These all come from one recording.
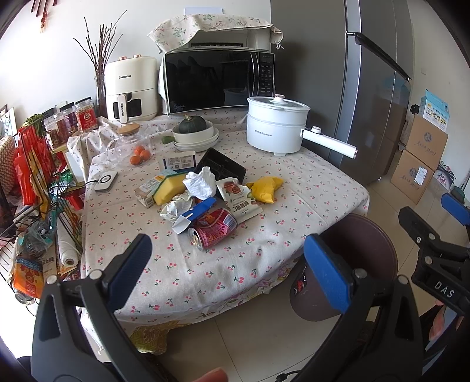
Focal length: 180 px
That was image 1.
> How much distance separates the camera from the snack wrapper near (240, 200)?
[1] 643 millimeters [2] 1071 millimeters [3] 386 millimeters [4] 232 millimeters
[3] 386 millimeters
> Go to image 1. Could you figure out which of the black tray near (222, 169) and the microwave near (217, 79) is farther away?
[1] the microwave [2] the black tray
[1] the microwave
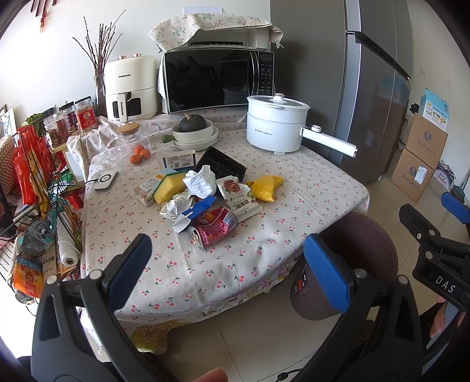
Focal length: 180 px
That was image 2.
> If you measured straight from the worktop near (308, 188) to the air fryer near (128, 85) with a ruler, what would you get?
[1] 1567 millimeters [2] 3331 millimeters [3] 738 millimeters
[3] 738 millimeters
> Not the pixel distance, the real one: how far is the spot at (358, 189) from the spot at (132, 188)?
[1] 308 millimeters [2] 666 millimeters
[2] 666 millimeters
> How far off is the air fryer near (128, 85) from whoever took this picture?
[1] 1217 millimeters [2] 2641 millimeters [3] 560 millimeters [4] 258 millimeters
[3] 560 millimeters
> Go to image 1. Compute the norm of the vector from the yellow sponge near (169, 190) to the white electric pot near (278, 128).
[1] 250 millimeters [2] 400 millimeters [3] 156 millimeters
[2] 400 millimeters
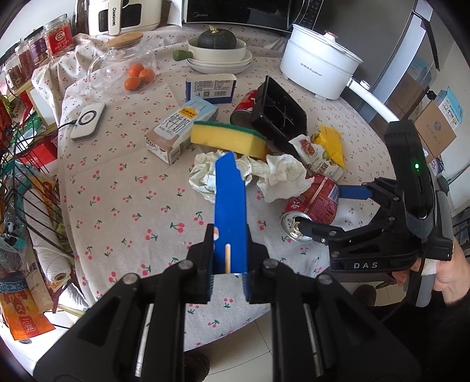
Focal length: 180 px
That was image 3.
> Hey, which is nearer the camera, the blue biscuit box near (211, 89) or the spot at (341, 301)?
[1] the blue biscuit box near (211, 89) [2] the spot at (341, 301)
[2] the spot at (341, 301)
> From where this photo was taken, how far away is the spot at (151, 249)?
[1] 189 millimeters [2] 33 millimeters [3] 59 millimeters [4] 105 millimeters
[1] 189 millimeters
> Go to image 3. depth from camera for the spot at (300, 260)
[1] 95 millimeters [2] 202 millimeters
[2] 202 millimeters
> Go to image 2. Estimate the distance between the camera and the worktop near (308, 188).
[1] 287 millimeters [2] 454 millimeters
[2] 454 millimeters
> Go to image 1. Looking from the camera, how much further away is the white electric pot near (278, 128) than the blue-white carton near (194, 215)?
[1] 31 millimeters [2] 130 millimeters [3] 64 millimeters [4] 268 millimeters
[4] 268 millimeters
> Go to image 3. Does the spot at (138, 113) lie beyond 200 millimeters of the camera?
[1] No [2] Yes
[2] Yes
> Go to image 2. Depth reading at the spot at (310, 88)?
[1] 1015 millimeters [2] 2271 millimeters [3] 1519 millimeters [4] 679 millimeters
[4] 679 millimeters
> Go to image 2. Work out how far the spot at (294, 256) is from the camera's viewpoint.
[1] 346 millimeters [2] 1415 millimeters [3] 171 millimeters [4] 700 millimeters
[1] 346 millimeters
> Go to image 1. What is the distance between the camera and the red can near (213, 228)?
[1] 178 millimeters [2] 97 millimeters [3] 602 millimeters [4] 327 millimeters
[4] 327 millimeters
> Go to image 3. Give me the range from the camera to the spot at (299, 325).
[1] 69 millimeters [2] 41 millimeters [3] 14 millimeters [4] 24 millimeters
[2] 41 millimeters
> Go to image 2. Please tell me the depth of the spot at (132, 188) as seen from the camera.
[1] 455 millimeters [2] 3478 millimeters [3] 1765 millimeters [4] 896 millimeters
[1] 455 millimeters
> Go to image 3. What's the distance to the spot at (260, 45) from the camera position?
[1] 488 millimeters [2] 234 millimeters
[1] 488 millimeters
